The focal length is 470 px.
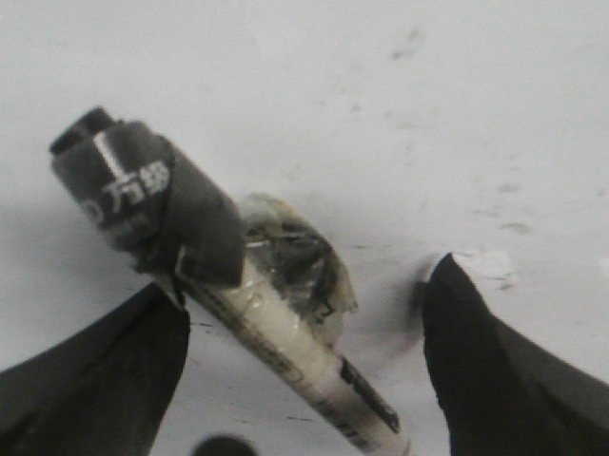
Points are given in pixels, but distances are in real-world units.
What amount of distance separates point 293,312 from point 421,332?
4.4 cm

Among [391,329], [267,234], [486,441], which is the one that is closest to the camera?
[486,441]

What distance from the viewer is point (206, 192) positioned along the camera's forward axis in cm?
9.3

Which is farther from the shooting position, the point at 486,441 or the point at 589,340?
the point at 589,340

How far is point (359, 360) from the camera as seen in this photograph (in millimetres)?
138

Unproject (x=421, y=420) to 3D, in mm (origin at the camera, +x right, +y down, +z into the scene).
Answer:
(37, 68, 149)

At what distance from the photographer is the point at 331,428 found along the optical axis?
0.16 metres

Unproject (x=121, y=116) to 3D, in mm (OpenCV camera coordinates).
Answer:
(-41, -20, 105)

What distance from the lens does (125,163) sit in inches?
3.18

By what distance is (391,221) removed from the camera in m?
0.11

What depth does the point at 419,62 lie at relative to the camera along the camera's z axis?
92 mm

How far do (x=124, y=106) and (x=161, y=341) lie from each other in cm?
5.2

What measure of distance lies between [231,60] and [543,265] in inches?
3.46

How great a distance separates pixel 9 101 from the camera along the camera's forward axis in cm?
10.6

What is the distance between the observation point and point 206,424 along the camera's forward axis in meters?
0.16

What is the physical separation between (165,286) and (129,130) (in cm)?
3.0

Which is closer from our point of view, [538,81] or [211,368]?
[538,81]

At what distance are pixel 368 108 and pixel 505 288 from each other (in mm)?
60

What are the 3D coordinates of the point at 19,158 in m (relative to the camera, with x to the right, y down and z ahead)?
(-0.069, -0.012, 0.114)

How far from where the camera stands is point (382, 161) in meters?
0.10

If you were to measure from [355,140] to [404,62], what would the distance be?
0.02 meters

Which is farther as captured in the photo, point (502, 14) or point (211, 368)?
point (211, 368)

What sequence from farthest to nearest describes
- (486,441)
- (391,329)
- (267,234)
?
(391,329) → (267,234) → (486,441)
